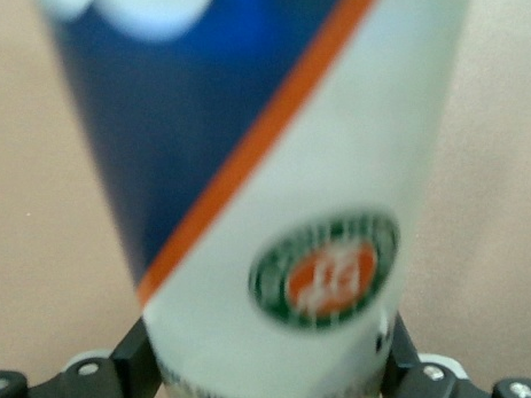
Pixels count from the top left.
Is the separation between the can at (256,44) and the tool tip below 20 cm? Yep.
